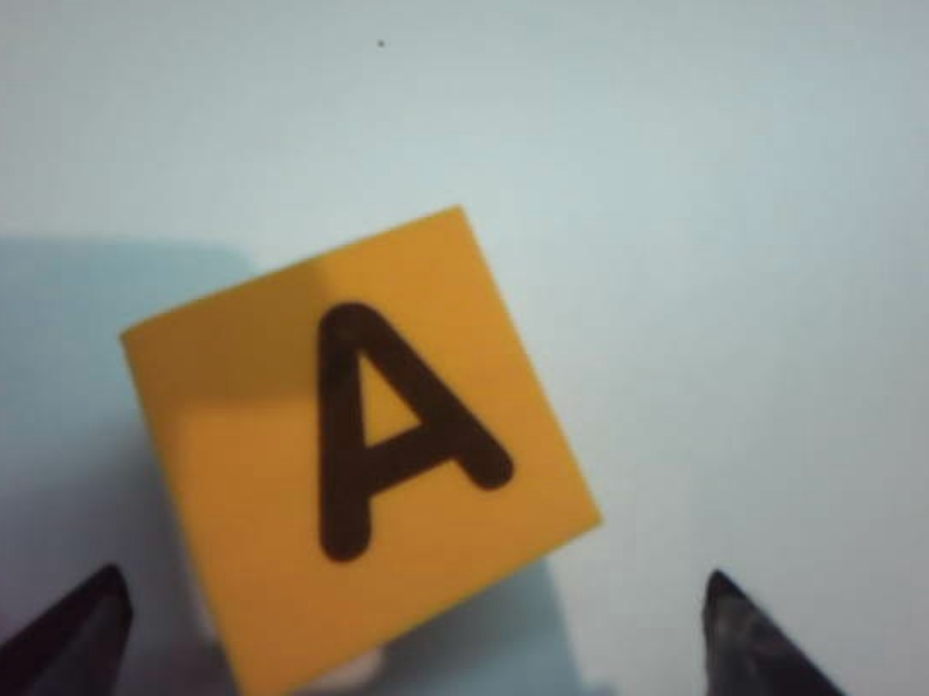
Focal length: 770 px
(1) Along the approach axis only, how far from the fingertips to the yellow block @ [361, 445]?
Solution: About 0.009 meters along the axis.
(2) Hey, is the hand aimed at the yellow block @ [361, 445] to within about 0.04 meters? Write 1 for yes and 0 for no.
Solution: 1
